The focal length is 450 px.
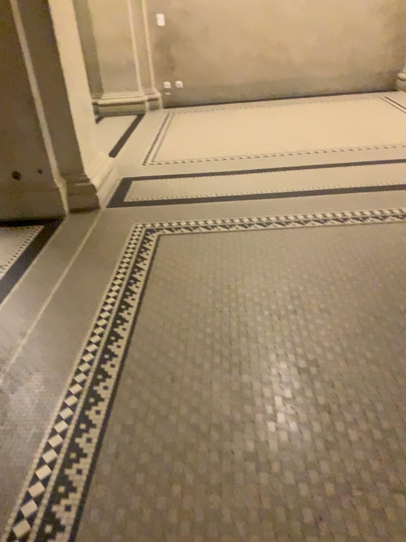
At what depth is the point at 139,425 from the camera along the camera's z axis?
5.30 ft

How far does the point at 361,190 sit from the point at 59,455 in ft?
9.13

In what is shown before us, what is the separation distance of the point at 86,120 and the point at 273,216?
5.65 ft

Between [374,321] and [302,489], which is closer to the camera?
[302,489]

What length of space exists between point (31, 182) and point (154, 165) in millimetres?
1296

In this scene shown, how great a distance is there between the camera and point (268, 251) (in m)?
2.66

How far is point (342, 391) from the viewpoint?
5.52ft

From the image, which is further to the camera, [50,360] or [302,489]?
[50,360]

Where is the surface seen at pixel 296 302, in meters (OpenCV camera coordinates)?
(0.46, 0.18, 2.20)

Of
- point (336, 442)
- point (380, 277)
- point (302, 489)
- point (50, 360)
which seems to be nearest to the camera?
point (302, 489)

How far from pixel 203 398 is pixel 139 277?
973 mm

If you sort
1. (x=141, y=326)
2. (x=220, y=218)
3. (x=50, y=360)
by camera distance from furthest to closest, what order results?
1. (x=220, y=218)
2. (x=141, y=326)
3. (x=50, y=360)

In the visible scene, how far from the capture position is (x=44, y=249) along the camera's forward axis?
2893 millimetres

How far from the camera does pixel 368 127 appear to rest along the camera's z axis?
482 centimetres

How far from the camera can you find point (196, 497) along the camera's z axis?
136 centimetres

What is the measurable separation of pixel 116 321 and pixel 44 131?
69.6 inches

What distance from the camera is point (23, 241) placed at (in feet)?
9.94

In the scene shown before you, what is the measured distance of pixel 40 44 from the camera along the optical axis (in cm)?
301

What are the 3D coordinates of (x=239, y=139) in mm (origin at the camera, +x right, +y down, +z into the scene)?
(392, -1330, 4754)

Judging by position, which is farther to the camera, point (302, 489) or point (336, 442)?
point (336, 442)

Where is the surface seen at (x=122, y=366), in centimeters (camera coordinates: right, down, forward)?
(-34, 43, 189)

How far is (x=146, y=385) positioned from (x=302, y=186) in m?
2.31

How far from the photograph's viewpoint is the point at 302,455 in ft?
4.79
